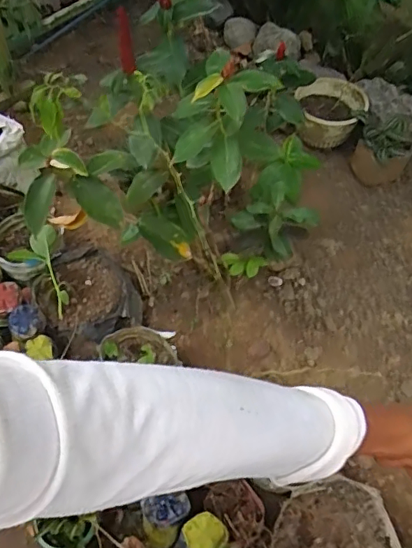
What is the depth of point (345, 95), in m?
1.724
